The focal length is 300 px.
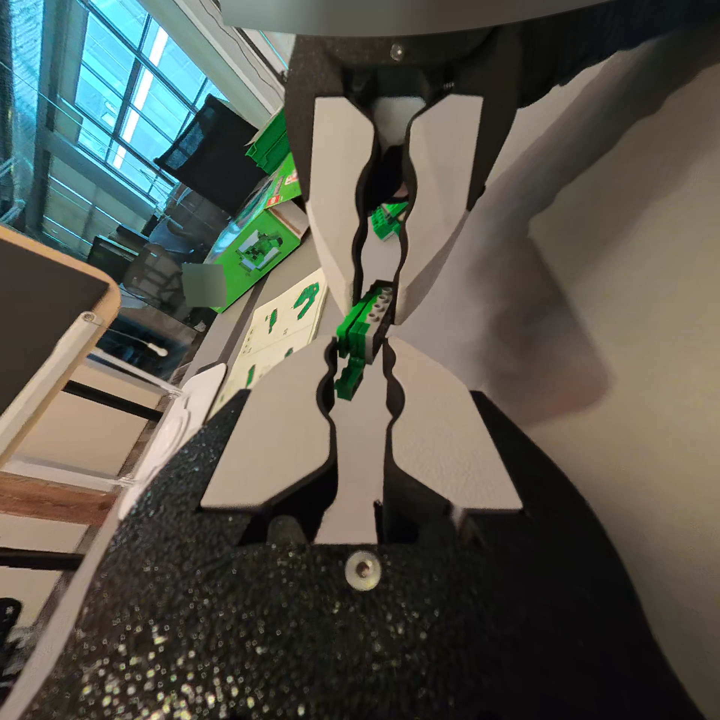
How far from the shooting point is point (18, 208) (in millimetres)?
4307

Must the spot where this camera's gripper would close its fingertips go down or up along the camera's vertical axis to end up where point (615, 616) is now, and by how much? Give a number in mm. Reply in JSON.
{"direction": "down", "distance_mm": 50}

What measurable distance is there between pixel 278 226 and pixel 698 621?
53.8 centimetres

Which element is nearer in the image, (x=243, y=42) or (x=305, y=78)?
(x=305, y=78)

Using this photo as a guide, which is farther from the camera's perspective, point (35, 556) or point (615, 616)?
point (35, 556)

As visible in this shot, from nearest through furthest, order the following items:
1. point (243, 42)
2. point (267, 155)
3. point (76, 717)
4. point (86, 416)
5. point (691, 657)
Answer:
1. point (76, 717)
2. point (691, 657)
3. point (267, 155)
4. point (86, 416)
5. point (243, 42)

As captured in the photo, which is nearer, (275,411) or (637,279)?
(275,411)

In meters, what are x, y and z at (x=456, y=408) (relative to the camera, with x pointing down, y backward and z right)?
(0.014, -0.088, 0.028)

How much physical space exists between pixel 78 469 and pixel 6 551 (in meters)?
1.918

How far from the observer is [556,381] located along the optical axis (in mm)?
142

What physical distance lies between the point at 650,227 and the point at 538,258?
0.049 m

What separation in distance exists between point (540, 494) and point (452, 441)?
0.021m

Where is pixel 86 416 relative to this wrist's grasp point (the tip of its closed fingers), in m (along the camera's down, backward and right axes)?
(0.564, -2.807, -2.673)

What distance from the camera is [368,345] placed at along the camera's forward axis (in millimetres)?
124

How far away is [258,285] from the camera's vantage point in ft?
1.826

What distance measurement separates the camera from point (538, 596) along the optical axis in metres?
0.047

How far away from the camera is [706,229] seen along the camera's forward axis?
13.2 cm

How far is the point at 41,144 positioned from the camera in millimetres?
4186

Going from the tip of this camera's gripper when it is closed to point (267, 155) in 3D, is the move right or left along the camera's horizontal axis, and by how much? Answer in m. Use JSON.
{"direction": "left", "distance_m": 0.190}

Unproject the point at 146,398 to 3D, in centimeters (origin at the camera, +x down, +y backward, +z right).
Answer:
(42.4, -333.2, -235.2)

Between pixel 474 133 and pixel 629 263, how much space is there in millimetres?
99

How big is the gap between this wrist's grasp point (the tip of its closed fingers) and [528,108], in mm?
287

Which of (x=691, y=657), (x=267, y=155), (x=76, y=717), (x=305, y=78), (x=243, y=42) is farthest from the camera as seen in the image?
(x=243, y=42)

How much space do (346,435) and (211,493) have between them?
0.154m

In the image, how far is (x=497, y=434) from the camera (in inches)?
3.15

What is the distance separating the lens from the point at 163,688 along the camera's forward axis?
0.126 ft

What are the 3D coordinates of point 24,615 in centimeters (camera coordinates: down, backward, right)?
(210.2, -248.1, -275.5)
